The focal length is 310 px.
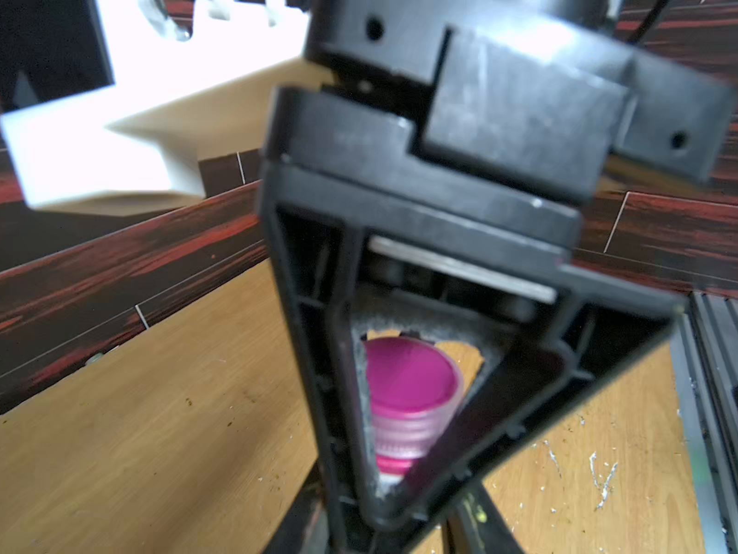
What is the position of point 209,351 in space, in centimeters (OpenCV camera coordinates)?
(-22.6, 10.0, 45.4)

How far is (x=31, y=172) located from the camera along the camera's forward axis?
77mm

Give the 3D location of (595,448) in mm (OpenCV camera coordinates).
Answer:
(243, 171, 316)

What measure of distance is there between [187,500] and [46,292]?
30.0 cm

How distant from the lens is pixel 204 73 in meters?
0.07

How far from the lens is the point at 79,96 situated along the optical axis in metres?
0.07

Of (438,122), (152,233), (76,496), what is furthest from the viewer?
(152,233)

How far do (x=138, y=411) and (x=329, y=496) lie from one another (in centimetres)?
42.6

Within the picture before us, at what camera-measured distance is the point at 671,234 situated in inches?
19.08

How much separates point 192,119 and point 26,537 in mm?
414

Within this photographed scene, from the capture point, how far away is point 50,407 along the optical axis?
394 millimetres

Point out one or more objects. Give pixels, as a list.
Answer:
- magenta lid (408, 370)
- small magenta paint jar (393, 464)

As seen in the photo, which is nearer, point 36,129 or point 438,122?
point 438,122

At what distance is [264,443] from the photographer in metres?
0.34

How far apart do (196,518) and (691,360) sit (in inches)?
24.69

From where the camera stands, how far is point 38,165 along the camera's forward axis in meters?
0.08

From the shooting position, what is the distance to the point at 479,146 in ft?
0.15

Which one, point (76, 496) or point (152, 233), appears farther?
point (152, 233)
